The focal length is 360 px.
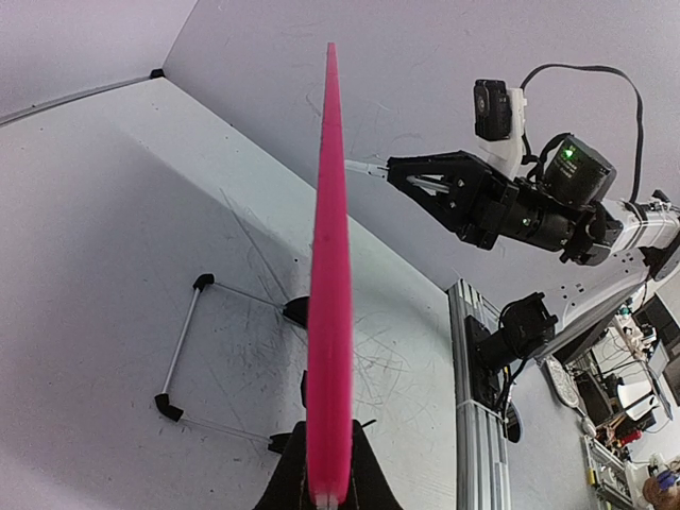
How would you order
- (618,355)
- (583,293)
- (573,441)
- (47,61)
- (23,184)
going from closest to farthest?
(23,184) → (47,61) → (583,293) → (573,441) → (618,355)

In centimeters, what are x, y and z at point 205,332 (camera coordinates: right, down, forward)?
(-11.8, 7.8, 32.0)

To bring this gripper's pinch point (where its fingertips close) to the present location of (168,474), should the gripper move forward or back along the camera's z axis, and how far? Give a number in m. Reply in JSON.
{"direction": "forward", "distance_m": 0.118}

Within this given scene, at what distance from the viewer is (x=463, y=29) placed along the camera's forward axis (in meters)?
0.491

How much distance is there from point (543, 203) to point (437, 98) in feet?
1.072

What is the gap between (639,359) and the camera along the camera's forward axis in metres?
1.851

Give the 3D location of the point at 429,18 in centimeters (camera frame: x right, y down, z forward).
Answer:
(16.1, -37.5, 49.4)

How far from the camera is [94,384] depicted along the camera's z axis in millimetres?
220

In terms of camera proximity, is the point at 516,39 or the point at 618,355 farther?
the point at 618,355

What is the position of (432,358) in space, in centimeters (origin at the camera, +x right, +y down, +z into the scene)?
(15.7, 16.9, 52.5)

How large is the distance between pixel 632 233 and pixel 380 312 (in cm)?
37.0

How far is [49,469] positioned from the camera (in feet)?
0.518

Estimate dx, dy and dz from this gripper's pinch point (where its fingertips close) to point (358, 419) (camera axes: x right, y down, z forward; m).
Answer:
(0.029, 0.132, 0.267)

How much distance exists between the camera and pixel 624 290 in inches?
17.16

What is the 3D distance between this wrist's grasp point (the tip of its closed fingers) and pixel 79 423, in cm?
21.8

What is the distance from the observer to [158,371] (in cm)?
26.4

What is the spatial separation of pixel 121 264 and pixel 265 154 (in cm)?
36.7

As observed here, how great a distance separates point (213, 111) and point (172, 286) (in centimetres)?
43.7

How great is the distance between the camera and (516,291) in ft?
2.352

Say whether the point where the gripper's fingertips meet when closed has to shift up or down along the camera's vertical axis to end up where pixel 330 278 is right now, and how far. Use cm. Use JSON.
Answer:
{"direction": "up", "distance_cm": 4.7}

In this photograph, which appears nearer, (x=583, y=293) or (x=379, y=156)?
(x=583, y=293)

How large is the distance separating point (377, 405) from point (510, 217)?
0.253 meters

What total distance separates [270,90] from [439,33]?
1.018 feet

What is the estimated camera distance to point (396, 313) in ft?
1.781

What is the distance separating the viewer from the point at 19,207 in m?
0.256

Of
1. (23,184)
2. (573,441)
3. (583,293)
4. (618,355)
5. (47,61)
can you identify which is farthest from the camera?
(618,355)

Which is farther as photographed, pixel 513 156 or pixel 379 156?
pixel 379 156
